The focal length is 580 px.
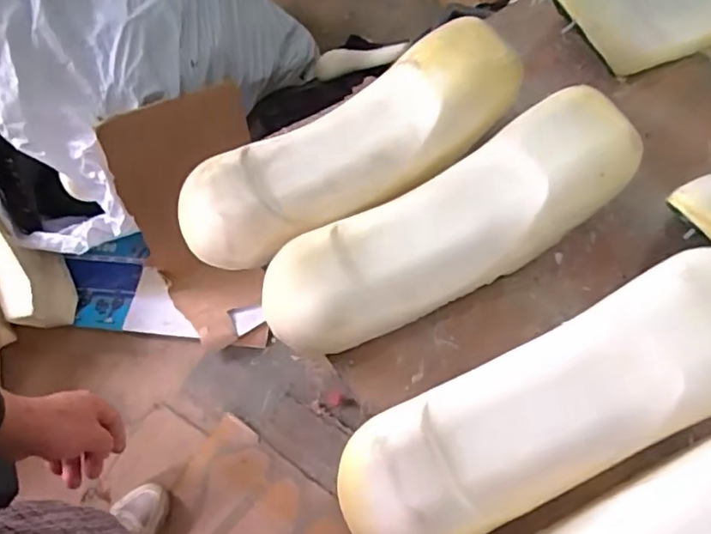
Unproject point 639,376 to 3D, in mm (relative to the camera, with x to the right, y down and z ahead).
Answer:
(297, 114, 610)

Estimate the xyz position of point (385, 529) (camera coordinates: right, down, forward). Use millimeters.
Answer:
(31, 267, 594)

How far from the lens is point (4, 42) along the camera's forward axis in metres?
1.143

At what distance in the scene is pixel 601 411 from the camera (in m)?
0.615

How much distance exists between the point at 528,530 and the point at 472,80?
549mm

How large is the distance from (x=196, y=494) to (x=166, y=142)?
2.326 feet

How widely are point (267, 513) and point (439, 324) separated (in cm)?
58.8

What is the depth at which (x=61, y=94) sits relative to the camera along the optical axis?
1159mm

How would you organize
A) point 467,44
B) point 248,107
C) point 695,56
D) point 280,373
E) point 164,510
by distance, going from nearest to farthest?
point 467,44, point 695,56, point 164,510, point 280,373, point 248,107

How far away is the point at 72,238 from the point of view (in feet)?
4.120

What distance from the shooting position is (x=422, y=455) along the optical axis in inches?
23.87

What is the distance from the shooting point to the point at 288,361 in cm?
125.0

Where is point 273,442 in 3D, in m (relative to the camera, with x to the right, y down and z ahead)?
(-0.166, 0.354, 1.178)

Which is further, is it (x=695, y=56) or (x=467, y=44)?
(x=695, y=56)

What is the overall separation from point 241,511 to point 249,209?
648mm

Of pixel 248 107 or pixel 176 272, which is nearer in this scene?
pixel 176 272

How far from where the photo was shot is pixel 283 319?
71.6 cm

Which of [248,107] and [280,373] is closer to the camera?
[280,373]

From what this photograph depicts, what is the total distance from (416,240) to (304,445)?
1.955 ft

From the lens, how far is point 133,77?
1.167m

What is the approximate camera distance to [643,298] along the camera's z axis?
64.8 cm

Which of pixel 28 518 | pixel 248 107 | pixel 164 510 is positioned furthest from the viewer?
pixel 248 107

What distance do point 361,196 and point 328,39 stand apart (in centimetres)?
118.6
